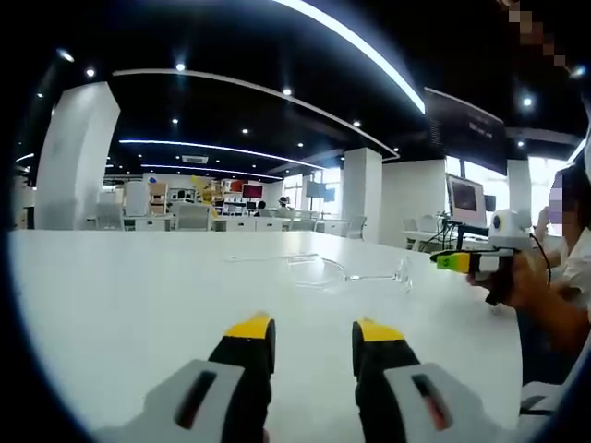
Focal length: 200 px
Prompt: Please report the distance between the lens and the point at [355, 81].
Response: approximately 2.078 m

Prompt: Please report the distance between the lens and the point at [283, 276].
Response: approximately 0.402 m

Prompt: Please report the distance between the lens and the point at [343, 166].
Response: approximately 4.977 m

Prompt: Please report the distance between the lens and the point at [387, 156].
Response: approximately 4.228 m

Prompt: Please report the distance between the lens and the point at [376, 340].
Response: approximately 0.074 m

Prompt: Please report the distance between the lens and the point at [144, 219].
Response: approximately 1.505 m

